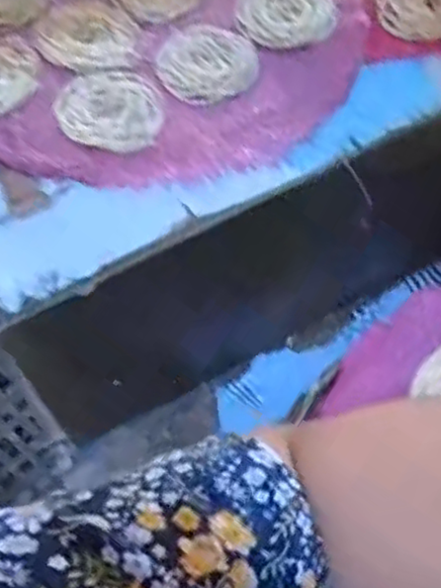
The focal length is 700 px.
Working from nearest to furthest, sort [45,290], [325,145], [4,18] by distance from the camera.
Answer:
[45,290] → [325,145] → [4,18]

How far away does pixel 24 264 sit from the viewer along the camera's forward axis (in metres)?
0.448

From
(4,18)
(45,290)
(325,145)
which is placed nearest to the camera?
(45,290)

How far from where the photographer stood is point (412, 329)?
0.431 metres

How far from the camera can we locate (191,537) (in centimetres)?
21.6

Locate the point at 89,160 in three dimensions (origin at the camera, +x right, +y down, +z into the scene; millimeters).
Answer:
(-89, -90, 491)

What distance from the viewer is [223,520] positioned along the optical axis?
22.5 centimetres

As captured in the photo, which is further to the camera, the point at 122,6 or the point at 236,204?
the point at 122,6

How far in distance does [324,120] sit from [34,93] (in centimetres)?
20.8

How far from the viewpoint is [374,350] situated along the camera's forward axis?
1.409 feet

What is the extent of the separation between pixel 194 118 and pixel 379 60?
0.479 feet

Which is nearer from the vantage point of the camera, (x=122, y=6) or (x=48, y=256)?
(x=48, y=256)

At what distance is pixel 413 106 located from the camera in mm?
504

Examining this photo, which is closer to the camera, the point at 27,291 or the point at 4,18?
the point at 27,291

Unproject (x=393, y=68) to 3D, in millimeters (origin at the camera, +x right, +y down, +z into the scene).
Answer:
(127, -165, 518)

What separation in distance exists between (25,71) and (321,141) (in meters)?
0.222

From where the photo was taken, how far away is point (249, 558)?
22.1 centimetres

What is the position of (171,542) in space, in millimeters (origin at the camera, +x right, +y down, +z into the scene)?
(-15, 77, 213)

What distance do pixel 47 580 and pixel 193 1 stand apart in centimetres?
47.2

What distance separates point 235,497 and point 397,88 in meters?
0.374

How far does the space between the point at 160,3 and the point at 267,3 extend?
0.082 m

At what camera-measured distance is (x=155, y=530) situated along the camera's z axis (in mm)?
217

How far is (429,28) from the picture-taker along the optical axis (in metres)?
0.540
